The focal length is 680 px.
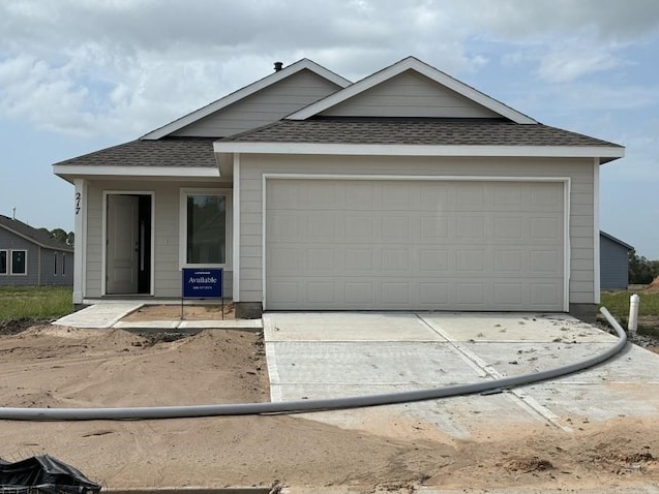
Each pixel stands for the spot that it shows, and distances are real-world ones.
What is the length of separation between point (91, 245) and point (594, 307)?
10.3 meters

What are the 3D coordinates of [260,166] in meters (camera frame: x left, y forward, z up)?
(1.21, 11.89, 1.40)

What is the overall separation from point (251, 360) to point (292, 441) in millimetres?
3286

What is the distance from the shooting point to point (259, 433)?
5.69m

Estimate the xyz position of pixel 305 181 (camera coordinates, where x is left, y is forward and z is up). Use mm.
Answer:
(423, 12093, 1167)

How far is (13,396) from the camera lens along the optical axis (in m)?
6.73

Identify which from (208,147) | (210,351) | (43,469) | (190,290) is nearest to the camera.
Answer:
(43,469)

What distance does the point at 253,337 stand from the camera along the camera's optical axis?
10.1 metres

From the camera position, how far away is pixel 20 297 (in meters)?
23.3

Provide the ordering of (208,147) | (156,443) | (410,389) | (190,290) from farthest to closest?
(208,147)
(190,290)
(410,389)
(156,443)

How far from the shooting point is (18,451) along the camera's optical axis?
518cm

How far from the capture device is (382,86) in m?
14.0

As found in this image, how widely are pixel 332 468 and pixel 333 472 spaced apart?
0.07 meters

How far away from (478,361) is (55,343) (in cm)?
588

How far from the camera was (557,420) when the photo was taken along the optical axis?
614 cm

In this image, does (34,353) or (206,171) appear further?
(206,171)

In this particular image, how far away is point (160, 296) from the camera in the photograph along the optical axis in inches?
592

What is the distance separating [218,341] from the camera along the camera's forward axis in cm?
943

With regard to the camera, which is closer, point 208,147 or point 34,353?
point 34,353

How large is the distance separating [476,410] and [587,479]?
1.84 meters

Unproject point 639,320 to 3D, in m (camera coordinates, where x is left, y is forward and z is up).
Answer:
(-6.43, 14.11, -1.53)

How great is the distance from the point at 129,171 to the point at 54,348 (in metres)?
5.38

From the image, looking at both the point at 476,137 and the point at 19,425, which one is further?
the point at 476,137
